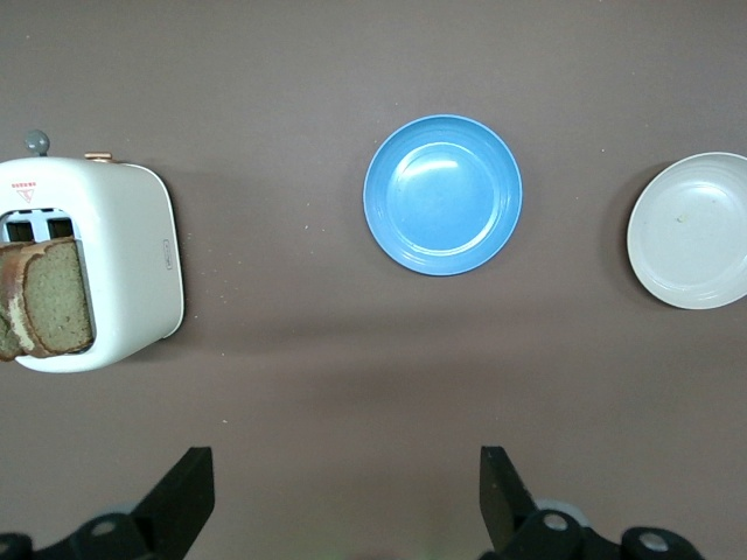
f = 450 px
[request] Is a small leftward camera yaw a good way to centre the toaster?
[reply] yes
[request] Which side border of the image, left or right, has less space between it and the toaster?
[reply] left
